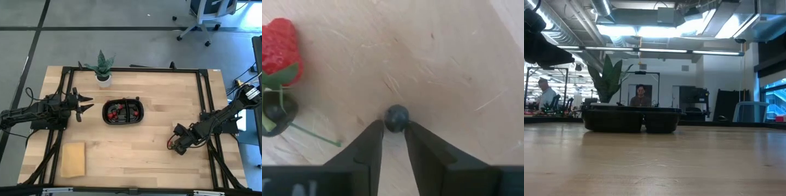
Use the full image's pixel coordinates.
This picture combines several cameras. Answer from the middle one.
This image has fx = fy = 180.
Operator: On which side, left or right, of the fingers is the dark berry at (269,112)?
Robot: Left for the dark berry at (269,112).
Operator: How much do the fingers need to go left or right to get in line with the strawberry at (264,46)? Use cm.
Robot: It comes to 6.2 cm to the left.
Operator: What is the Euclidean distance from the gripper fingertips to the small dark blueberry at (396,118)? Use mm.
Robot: 11 mm, roughly.
